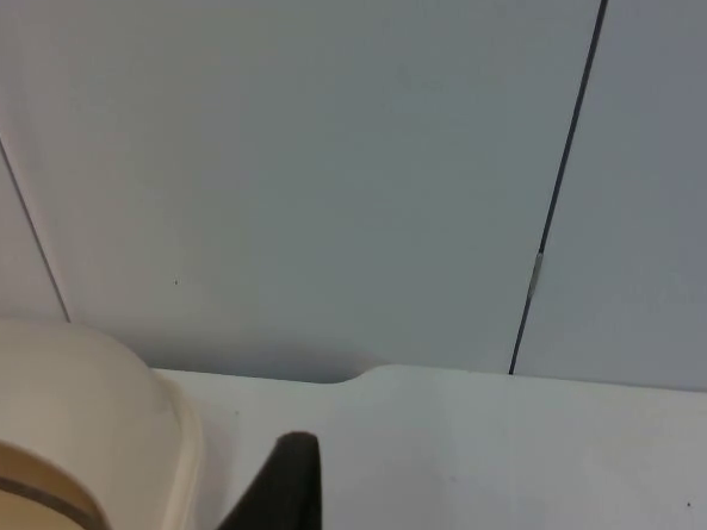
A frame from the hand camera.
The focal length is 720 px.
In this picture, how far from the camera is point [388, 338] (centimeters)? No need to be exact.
63 cm, roughly.
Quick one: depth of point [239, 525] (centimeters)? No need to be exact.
Approximately 8 cm.
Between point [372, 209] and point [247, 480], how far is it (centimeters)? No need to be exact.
Looks like 23 cm.
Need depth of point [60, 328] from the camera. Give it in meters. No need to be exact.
I'd say 0.39 m.
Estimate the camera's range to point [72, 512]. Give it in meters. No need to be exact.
Close to 0.31 m.
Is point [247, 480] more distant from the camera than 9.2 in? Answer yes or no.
Yes.
